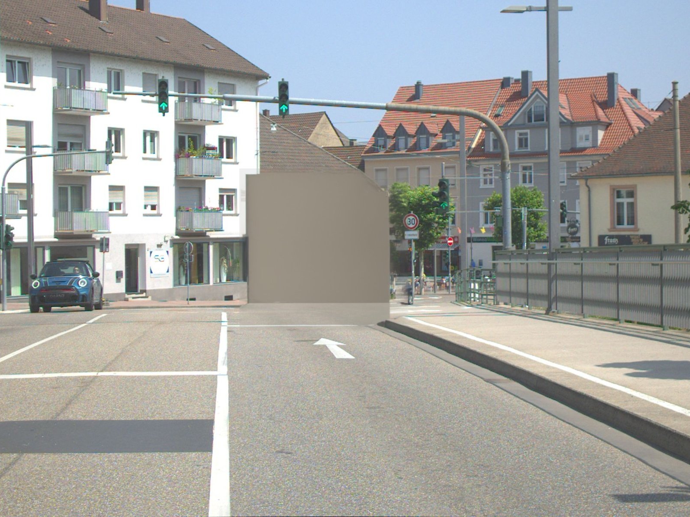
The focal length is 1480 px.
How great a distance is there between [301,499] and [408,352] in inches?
493

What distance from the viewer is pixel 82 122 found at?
226 feet

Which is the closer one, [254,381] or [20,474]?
[20,474]

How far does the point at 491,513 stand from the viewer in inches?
333

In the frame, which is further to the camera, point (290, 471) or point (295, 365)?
point (295, 365)

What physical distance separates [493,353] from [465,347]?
6.97 feet

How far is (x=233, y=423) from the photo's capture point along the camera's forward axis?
40.7 ft

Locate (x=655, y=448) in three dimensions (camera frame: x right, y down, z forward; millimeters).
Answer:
(2343, 1429, 11211)

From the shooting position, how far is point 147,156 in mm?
73075

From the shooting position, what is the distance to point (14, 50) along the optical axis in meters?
64.9

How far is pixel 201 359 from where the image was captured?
1936 cm

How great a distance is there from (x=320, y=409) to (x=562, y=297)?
16745mm

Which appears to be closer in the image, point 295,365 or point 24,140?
point 295,365

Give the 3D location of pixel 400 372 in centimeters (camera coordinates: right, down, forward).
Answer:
(66, 134, 1751)

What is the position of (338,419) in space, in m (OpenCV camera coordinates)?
(-0.06, 1.38, 12.68)

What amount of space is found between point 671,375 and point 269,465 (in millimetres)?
6358

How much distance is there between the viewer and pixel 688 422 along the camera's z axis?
37.6 ft

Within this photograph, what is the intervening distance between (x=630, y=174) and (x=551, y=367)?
57.9m

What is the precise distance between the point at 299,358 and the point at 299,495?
10981 mm

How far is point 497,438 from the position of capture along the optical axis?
11.7 m

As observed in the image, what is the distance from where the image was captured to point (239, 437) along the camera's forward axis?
11.5 metres

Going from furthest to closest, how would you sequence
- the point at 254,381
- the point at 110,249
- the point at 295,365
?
1. the point at 110,249
2. the point at 295,365
3. the point at 254,381

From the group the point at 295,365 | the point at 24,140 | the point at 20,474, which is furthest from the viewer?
the point at 24,140
